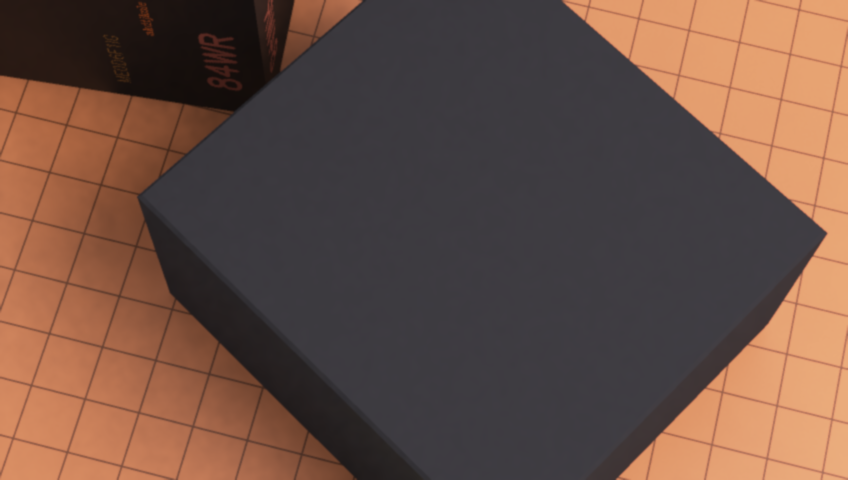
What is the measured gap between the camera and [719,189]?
34.1cm

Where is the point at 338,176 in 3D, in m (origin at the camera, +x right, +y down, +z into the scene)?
(-0.016, -0.012, 0.340)

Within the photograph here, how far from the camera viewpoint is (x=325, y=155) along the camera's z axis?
1.122 feet

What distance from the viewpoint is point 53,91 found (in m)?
0.41

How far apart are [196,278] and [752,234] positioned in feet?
0.36

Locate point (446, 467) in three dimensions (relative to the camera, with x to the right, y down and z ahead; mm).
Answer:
(4, 41, 321)

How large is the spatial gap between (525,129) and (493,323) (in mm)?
40

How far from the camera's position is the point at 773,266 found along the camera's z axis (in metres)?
0.34

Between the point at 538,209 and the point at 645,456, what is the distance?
0.07m

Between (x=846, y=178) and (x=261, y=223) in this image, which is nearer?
(x=261, y=223)

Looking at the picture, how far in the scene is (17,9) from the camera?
1.233 ft

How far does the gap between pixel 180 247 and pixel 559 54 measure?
3.29 inches

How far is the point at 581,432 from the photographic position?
1.062 feet

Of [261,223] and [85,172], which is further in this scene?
[85,172]

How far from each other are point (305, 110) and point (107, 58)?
6.8cm

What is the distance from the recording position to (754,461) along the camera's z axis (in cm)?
38.2

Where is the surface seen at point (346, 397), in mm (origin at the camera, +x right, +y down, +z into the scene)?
(-14, 29, 325)

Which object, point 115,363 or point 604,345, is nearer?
point 604,345

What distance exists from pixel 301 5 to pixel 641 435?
138 mm

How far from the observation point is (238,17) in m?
0.36

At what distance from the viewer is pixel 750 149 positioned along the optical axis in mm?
408
